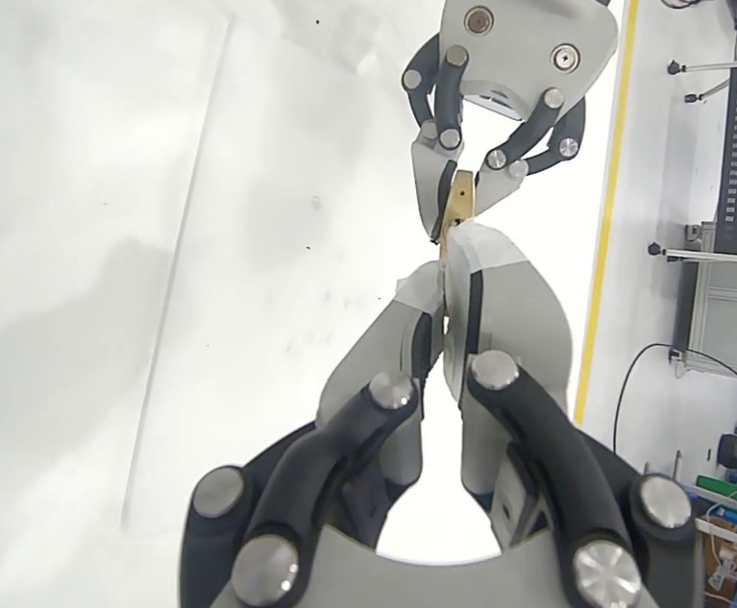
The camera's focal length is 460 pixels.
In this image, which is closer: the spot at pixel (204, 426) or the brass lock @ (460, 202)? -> The brass lock @ (460, 202) sits closer.
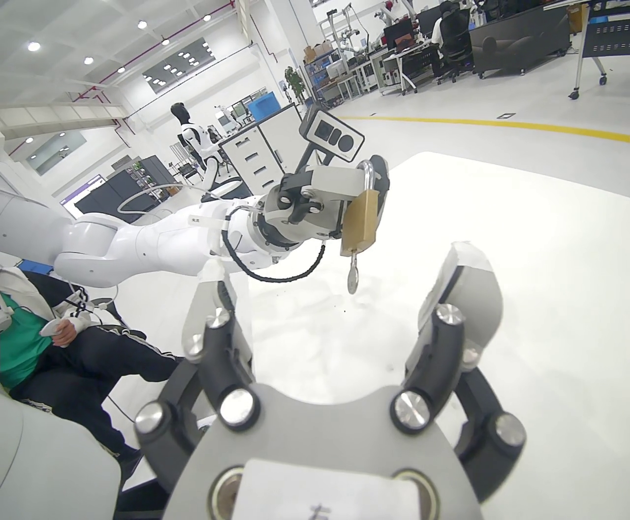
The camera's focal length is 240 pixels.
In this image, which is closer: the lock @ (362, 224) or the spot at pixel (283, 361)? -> The lock @ (362, 224) sits closer.
